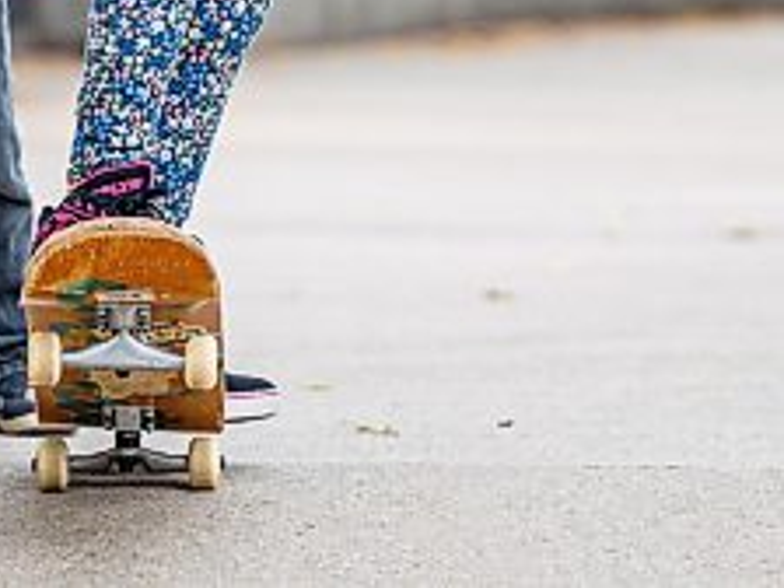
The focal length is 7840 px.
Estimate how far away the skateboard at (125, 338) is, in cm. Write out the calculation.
Endpoints: (125, 218), (125, 482)
Physical size ≈ 31.1 cm
Size in the image = 482 − 218 = 264 px
Depth = focal length × physical size ÷ size in the image = 7840 × 31.1 ÷ 264 = 923.6 cm
